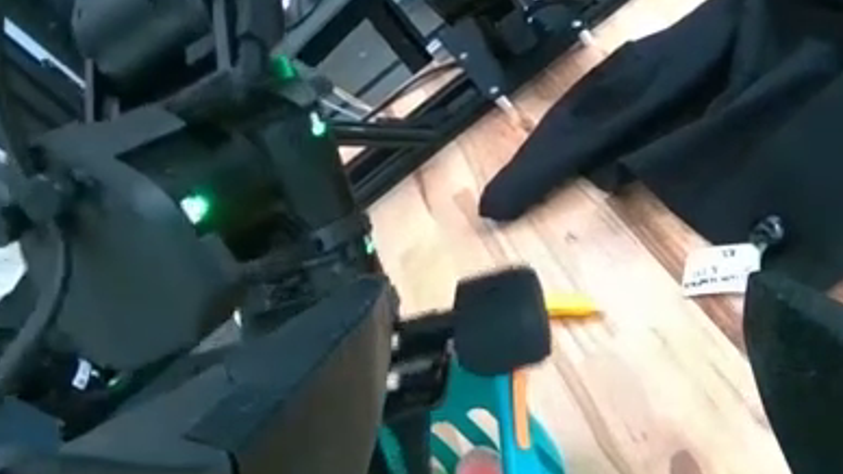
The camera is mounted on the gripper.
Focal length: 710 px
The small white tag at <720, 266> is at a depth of 45.4 cm.
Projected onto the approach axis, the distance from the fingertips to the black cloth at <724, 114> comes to 38.4 cm.
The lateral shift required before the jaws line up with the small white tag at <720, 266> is 12.6 cm right.
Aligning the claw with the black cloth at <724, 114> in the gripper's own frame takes 14.1 cm right and 7.4 cm down.
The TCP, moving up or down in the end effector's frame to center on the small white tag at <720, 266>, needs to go 15.5 cm down.
